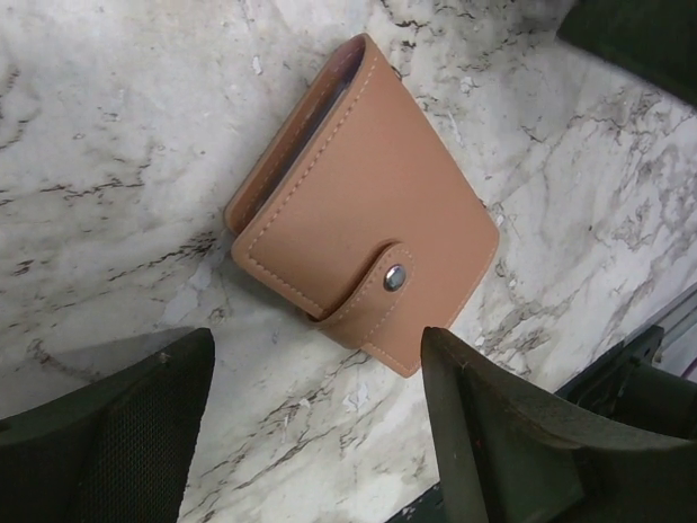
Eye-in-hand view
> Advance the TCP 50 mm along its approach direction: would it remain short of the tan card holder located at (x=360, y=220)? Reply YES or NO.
NO
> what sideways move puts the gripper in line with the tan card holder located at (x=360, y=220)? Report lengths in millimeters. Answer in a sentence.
The TCP must translate sideways to align with the tan card holder located at (x=360, y=220), by 14 mm right.
